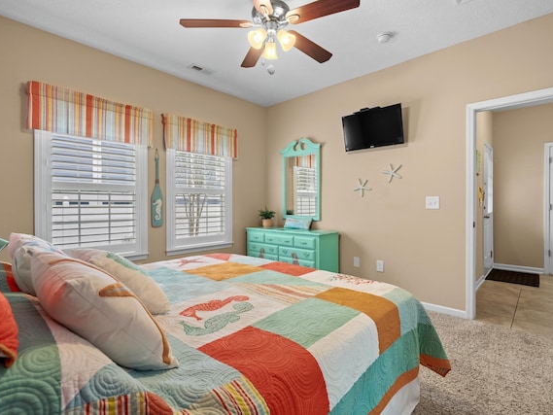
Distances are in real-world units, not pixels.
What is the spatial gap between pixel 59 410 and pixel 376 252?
3384 mm

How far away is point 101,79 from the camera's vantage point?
120 inches

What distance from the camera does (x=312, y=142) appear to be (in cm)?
414

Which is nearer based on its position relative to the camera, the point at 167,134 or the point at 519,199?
the point at 167,134

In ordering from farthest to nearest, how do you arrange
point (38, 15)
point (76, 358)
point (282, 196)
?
point (282, 196) → point (38, 15) → point (76, 358)

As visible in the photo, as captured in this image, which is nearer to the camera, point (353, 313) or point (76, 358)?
point (76, 358)

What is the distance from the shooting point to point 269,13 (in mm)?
2012

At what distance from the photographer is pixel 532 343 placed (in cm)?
237

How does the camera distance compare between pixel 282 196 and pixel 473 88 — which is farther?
pixel 282 196

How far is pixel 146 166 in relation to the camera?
3.36 metres

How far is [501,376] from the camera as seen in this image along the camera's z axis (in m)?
1.93

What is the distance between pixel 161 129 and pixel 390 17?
2.63m

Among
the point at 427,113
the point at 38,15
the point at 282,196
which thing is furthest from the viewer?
the point at 282,196

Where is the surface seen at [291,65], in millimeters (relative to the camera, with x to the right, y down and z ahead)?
(170, -1625, 3366)

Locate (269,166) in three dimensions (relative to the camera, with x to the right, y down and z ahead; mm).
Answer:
(-105, -655, 4735)

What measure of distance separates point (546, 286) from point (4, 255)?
20.5 ft

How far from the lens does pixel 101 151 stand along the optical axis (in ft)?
10.0

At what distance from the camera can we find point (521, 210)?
4856 mm

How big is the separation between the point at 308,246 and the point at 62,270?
9.81 feet

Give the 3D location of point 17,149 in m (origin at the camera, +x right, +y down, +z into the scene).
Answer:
(-2.23, -0.50, 2.58)

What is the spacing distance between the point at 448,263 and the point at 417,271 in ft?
1.10

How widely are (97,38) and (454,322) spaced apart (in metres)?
4.38

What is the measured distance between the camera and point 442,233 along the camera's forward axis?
3027 millimetres
